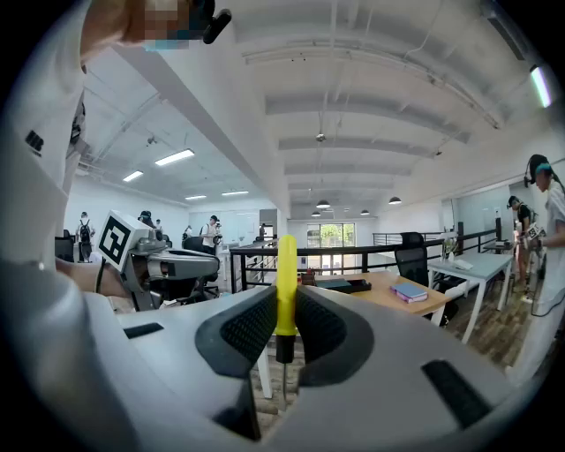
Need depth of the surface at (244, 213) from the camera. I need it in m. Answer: 6.001
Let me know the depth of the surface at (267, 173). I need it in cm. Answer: 293.4
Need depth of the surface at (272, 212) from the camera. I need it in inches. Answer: 240.4
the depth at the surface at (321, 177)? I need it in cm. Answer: 549.9
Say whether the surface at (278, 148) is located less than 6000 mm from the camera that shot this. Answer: yep
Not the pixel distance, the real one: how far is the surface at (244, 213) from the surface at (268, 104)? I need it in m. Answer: 4.603
